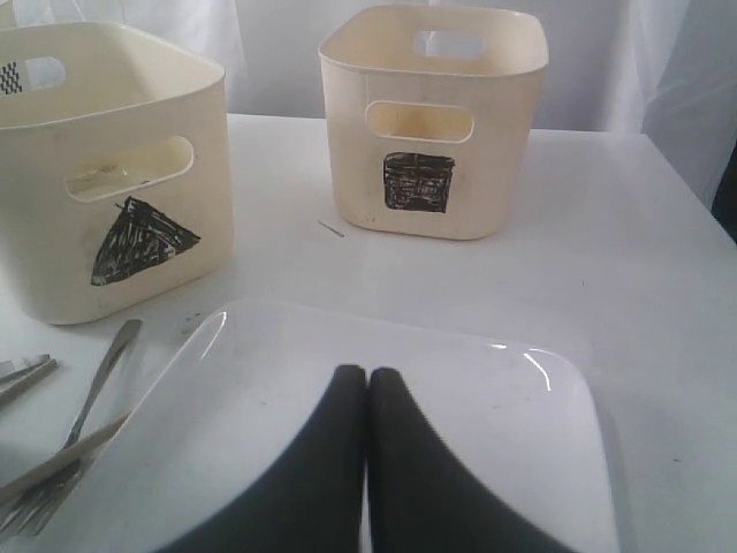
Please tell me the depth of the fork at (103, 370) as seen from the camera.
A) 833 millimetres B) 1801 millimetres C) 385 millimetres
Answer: C
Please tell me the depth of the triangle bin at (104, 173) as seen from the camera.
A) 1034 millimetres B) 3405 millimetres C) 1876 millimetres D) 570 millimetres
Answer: D
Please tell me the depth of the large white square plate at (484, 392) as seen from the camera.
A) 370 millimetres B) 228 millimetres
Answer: A
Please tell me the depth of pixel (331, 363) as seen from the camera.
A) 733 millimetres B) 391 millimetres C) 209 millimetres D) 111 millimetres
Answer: B
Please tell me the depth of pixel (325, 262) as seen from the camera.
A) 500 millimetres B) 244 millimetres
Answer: A
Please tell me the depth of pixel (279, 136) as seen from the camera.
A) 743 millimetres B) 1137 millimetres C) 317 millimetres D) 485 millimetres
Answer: A
